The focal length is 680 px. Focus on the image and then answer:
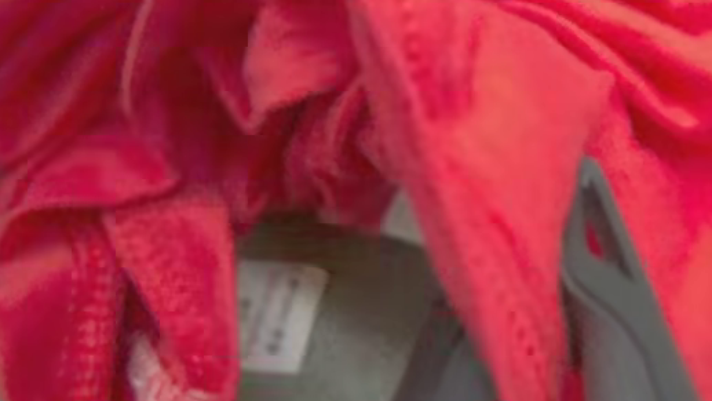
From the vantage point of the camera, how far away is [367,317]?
0.158 m

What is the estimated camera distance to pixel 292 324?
0.159 metres

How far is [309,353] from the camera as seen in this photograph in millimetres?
154

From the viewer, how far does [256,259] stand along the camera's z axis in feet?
0.555
